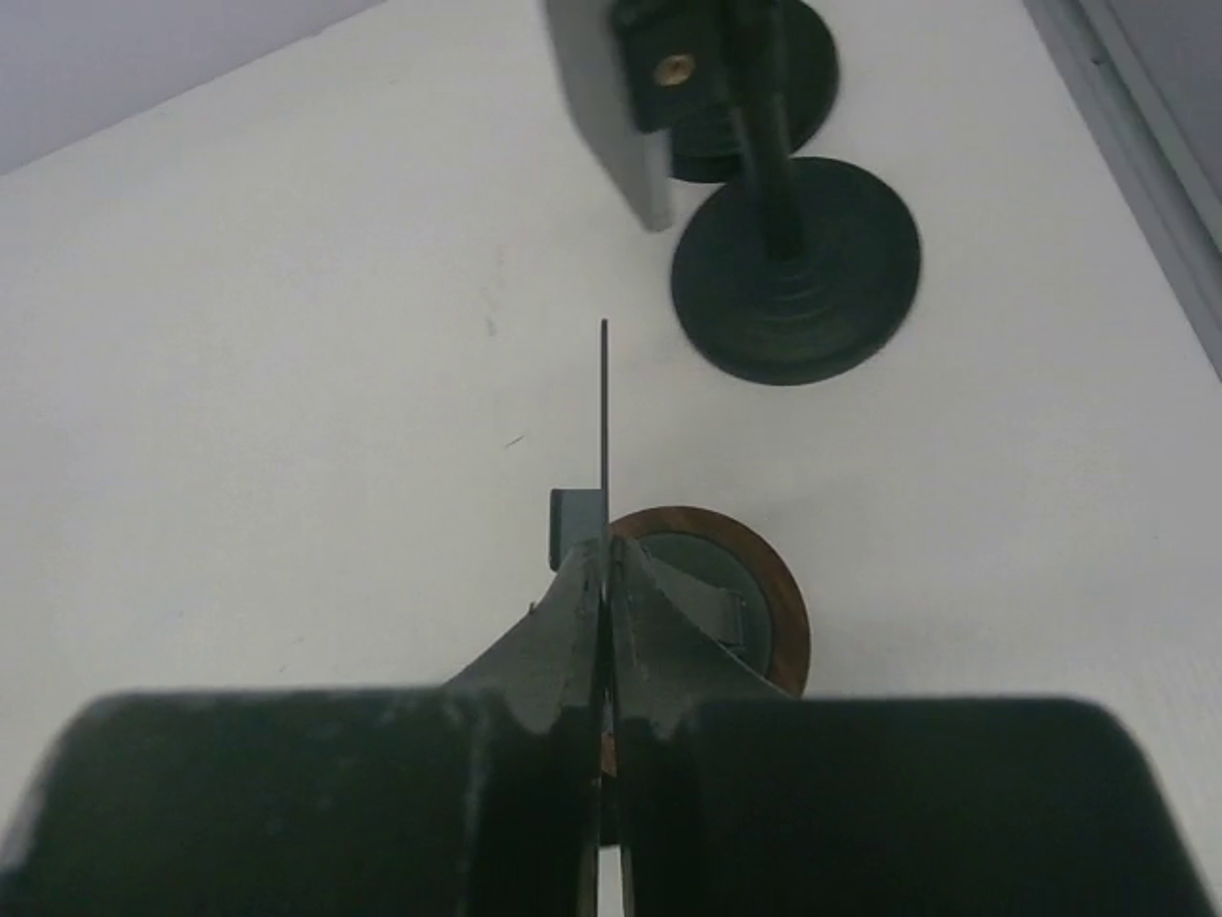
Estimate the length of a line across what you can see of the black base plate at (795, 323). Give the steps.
Physical span: about 10.9 cm
Opposite edges: (678, 317), (917, 230)
Span in pixels = sqrt((917 - 678)^2 + (317 - 230)^2) = 254 px
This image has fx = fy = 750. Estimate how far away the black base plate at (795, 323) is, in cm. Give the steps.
Depth = focal length * physical span / span in pixels = 750 * 10.9 / 254 = 32.2 cm
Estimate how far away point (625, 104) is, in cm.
18.5
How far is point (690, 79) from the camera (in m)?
0.18
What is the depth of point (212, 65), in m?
0.54
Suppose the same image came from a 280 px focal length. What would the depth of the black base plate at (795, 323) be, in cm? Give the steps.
Depth = focal length * physical span / span in pixels = 280 * 10.9 / 254 = 12.0 cm
